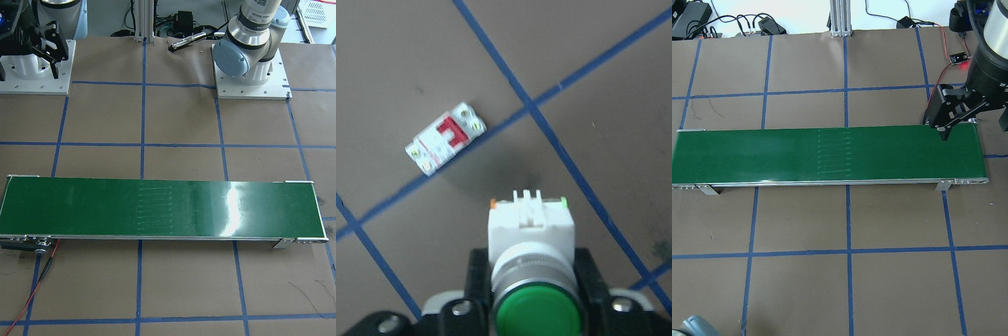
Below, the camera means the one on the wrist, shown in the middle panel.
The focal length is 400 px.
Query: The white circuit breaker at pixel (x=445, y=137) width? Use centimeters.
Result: Around 3.8 centimeters across.
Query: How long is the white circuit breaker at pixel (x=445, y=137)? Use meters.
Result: 0.080 meters end to end.
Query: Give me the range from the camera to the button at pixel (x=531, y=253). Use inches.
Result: Roughly 5.1 inches from the viewpoint.
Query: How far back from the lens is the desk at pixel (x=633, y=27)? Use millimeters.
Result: Around 447 millimeters.
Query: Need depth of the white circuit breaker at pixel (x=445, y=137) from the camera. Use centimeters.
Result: It's 37.8 centimeters away.
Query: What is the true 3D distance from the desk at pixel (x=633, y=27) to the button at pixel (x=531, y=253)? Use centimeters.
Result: It's about 37.9 centimeters.
